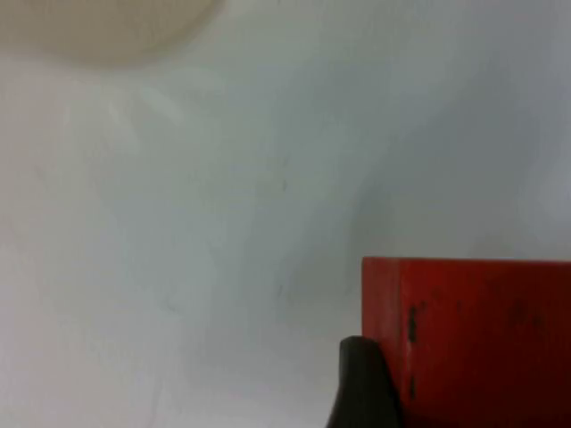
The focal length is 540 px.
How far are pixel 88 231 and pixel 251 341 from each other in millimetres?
72

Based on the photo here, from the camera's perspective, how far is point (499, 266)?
103 millimetres

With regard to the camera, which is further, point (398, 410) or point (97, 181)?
point (97, 181)

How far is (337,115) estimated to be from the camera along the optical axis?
0.204 m

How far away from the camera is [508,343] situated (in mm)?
100

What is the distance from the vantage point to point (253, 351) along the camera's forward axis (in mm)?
192

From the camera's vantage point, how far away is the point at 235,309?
19.5 centimetres

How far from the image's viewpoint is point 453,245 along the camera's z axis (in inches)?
7.80

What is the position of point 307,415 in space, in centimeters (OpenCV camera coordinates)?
(0.8, 6.4, 18.9)

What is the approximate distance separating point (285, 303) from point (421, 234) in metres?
0.056

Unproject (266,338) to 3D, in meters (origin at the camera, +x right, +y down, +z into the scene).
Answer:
(-0.006, 0.039, 0.193)

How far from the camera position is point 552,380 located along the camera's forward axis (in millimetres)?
98

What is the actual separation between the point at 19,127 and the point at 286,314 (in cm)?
12.6

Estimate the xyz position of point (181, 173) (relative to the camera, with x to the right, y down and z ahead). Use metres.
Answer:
(-0.039, -0.021, 0.207)

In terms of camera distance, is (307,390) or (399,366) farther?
(307,390)

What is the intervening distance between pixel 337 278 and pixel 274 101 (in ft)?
0.235

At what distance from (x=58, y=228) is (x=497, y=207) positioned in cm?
16.0

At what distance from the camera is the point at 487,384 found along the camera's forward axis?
9.8cm

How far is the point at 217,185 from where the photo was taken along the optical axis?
20.4 centimetres

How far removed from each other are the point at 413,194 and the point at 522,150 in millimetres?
43
